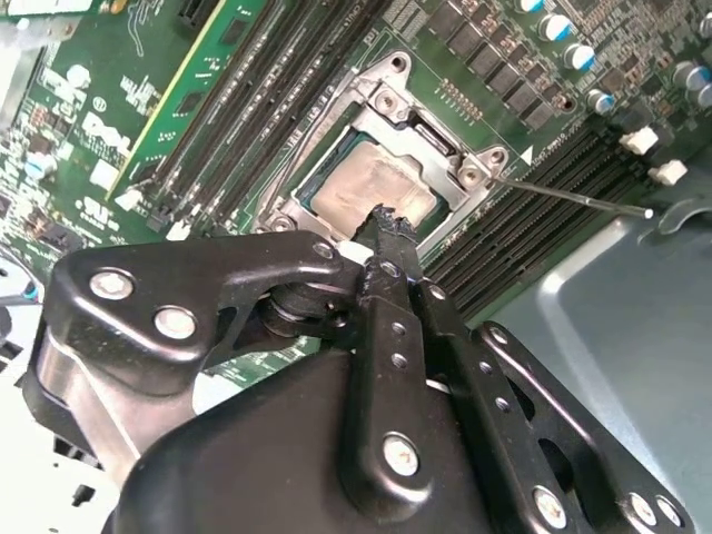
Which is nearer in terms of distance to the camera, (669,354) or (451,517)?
(451,517)

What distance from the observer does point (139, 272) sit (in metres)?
0.075

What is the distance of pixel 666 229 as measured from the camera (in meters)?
0.175

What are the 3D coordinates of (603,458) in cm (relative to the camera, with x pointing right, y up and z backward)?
(5.0, -3.9, -8.7)

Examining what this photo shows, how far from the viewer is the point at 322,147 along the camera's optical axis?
181 mm

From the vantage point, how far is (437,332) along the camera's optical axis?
0.347ft

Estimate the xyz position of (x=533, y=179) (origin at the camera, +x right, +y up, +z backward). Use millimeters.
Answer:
(77, 37, -189)

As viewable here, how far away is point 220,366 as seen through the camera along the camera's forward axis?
252mm

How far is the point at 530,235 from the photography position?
0.201 meters

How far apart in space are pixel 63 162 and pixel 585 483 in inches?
8.61

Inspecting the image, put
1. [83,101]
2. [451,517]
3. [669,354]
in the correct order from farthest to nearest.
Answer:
[83,101] → [669,354] → [451,517]

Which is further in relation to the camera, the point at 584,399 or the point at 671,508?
the point at 584,399

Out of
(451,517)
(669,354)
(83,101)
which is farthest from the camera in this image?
(83,101)

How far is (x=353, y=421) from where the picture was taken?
0.067 metres

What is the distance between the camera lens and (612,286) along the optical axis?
0.612 ft

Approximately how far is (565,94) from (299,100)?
0.340 ft

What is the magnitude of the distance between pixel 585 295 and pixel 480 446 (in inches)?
5.76

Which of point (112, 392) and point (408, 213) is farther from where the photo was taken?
point (408, 213)

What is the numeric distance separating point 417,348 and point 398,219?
7.9 cm

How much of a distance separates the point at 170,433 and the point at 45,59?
0.176 metres

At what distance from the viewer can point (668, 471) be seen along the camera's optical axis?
132mm

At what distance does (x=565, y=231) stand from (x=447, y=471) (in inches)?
6.36

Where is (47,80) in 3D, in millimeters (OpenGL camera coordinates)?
(-121, 73, -172)
